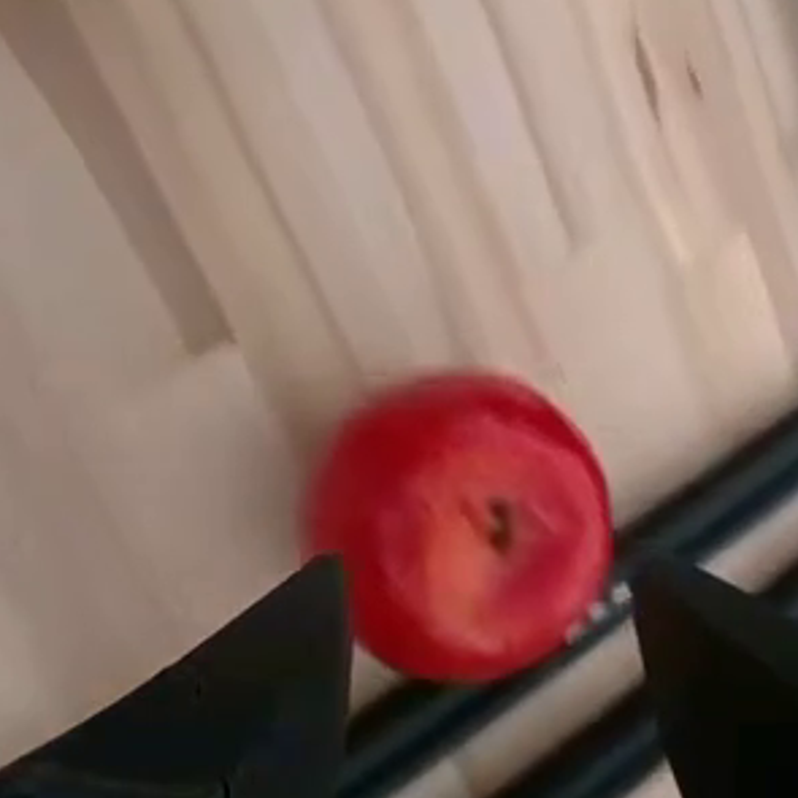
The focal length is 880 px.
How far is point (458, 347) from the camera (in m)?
0.28
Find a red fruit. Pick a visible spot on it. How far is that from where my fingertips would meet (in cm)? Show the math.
Where the fingertips would meet: pixel (512, 585), depth: about 10.9 cm
Red fruit: pixel (458, 509), depth: about 20.6 cm
Ahead = object depth - fingertip depth = 20.6 - 10.9 = 9.7 cm
Right of the fingertips: about -0.3 cm
Down from the fingertips: about -0.1 cm
Straight-line distance = sqrt(ahead^2 + right^2 + down^2) = sqrt(9.7^2 + (-0.3)^2 + (-0.1)^2) = 9.7 cm
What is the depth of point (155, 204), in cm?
23.5
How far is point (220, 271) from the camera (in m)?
0.24
